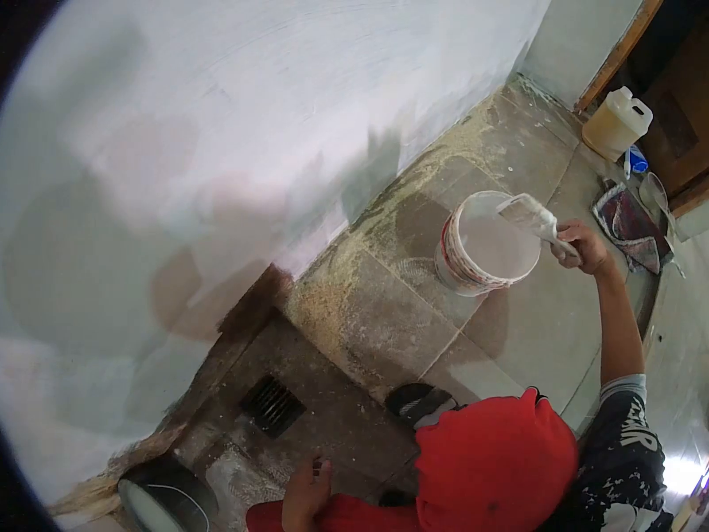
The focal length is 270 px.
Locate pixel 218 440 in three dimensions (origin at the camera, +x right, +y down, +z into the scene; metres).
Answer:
(-0.407, 0.491, 0.592)

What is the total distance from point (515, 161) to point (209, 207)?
806mm

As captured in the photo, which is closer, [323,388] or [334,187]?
[334,187]

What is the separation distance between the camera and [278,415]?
61.7 centimetres

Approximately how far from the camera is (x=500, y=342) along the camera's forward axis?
0.554 m

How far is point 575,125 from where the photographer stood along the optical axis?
701mm

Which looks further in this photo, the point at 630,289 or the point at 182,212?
the point at 630,289

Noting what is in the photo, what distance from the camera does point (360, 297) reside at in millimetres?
612

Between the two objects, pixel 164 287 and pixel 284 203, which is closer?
pixel 164 287

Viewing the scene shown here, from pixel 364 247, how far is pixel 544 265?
479 millimetres

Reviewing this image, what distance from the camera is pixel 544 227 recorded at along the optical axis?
0.333 meters

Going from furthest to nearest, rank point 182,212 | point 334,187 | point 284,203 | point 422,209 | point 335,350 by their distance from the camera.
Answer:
point 422,209 → point 335,350 → point 334,187 → point 284,203 → point 182,212

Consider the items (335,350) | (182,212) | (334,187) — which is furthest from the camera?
(335,350)

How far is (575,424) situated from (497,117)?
98.6cm

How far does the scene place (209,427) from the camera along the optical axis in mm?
598

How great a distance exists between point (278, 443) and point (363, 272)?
511 millimetres

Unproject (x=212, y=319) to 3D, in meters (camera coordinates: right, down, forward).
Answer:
(-0.255, 0.092, 0.430)

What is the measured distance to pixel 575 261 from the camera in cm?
34.3

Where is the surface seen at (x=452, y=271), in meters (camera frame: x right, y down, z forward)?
(0.185, 0.010, 0.492)

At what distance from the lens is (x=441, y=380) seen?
1.790 feet

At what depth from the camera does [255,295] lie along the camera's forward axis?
0.514 metres

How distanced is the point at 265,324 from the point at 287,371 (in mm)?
133

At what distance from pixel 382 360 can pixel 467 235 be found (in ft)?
1.141
